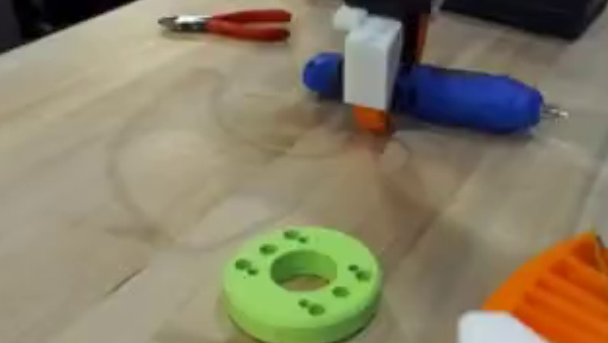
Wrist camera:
delta depth the surface at [178, 59] vs the surface at [193, 340]? Tell me briefly.
Roughly 31.4cm.
Where along the depth axis is the surface at [499, 147], counting from the camera? Answer in a sentence.
The surface at [499, 147] sits about 56.0cm away.
How much distance separates the camera from the surface at [41, 256]? Tell me briefly.
Approximately 45.3cm.
please estimate depth for the surface at [30, 28]
Tell me briefly.
Depth: 228.8cm.
Determine whether the surface at [151, 123] or the surface at [573, 45] is closer to the camera. Answer in a sentence.
That would be the surface at [151, 123].
Quick check: how far is the surface at [178, 59] from the surface at [573, 45]? Tell me briefly.
Roughly 40.6cm.
Kindly provide the distance between the surface at [193, 340] and the surface at [30, 28]. Tell me briefly.
About 209.5cm apart.
